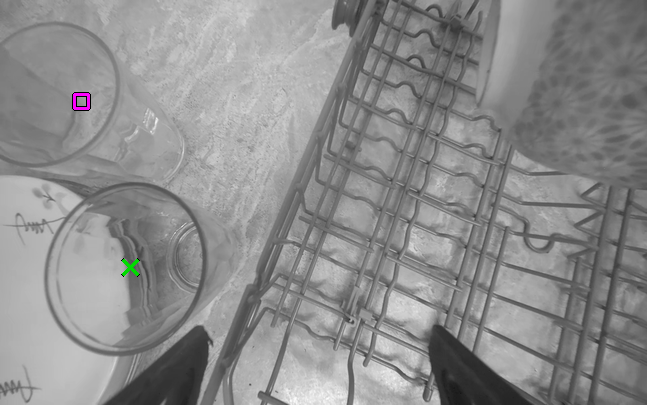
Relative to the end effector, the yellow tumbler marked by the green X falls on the left.
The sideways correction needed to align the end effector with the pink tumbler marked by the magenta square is 23.1 centimetres left.
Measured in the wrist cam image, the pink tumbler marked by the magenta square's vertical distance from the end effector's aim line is 7.6 centimetres up.
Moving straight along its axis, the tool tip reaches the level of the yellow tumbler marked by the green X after 7.3 centimetres.
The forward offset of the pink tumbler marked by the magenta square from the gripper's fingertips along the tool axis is 18.6 centimetres.
